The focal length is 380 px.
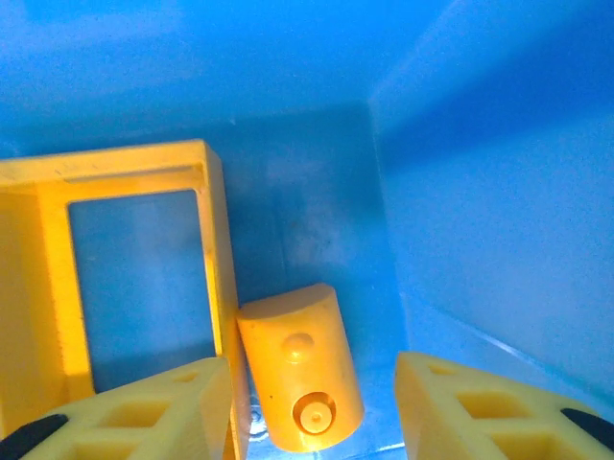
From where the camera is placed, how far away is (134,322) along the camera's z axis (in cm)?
13.0

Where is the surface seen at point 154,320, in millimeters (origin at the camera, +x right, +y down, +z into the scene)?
(-53, 31, 129)

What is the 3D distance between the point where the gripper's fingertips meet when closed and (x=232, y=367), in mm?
29

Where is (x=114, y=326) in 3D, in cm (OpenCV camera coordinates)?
(-6.7, 3.3, 13.0)

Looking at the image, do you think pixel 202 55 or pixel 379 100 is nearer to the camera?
pixel 202 55

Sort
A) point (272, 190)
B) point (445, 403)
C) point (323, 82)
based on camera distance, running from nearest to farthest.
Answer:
point (445, 403) < point (323, 82) < point (272, 190)

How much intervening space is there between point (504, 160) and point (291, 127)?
0.256ft

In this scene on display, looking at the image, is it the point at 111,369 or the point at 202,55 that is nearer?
the point at 202,55

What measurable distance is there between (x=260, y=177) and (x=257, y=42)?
5.4 cm

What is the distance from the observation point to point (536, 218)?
69mm

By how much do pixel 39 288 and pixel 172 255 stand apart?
0.041 m

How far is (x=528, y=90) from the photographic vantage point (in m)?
0.065

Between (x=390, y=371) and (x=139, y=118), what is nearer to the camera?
(x=139, y=118)

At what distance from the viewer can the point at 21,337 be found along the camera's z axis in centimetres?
11.1

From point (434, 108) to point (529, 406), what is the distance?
0.069 meters

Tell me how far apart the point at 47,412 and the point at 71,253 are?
51mm

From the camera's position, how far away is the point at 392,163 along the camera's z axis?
4.88 inches

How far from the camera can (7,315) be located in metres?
0.108

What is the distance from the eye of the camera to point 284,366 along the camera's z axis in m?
0.111

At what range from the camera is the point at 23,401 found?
109mm

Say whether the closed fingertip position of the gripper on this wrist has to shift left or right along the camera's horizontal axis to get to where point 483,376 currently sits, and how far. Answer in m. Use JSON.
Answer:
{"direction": "right", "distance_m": 0.034}

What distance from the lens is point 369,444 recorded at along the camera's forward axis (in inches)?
5.66

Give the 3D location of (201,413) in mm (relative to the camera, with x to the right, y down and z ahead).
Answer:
(-20, 35, 71)

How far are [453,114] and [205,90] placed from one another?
66mm

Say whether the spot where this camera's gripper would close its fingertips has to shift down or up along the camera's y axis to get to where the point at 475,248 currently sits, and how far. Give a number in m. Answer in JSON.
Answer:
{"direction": "up", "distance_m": 0.031}

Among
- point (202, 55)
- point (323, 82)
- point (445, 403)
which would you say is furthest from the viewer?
point (323, 82)

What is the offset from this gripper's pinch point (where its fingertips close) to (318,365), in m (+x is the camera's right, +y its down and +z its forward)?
(0.002, 0.005, 0.019)
